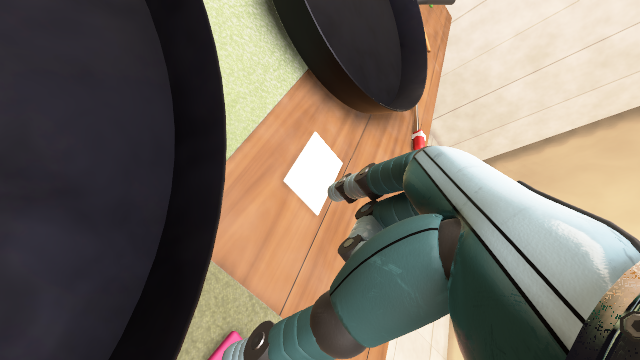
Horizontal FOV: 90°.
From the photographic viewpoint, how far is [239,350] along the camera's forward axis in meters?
0.11

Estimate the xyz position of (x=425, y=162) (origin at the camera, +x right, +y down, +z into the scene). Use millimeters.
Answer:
(35, -6, 107)

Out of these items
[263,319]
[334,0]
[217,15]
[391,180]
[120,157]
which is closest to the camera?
[391,180]

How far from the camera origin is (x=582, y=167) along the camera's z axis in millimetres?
2162

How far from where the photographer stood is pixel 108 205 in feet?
0.70

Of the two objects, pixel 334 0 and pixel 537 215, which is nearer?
pixel 537 215

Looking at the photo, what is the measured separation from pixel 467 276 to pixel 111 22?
0.961 feet

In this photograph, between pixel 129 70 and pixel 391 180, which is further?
pixel 129 70

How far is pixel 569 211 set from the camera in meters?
0.07

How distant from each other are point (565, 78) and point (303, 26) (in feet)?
8.18

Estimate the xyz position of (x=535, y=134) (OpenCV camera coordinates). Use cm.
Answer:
(166.1, -35.1, 248.7)

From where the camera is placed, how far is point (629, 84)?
2.07m

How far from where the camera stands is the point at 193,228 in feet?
0.73

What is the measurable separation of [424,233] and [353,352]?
38mm

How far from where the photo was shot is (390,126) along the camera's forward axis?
590 mm

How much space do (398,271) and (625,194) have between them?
2.48 m

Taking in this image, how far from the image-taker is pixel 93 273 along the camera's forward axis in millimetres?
199

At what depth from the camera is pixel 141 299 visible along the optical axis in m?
0.21

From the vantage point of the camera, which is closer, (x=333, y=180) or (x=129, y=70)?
(x=129, y=70)

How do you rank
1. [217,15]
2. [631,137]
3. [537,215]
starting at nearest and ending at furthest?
[537,215], [217,15], [631,137]

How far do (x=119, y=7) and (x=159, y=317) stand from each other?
23.2 centimetres

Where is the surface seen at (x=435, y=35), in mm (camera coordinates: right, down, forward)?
(367, -459, 1026)

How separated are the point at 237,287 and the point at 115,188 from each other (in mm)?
123
